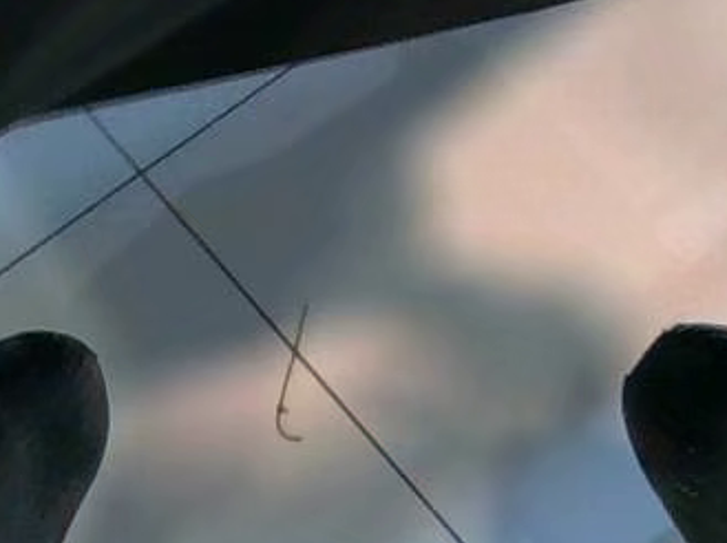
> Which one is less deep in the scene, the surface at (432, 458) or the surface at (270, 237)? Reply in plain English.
The surface at (432, 458) is nearer the lens.
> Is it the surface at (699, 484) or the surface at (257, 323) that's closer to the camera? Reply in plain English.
The surface at (699, 484) is in front.
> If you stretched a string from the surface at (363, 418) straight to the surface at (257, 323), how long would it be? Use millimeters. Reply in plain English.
Approximately 128 millimetres.
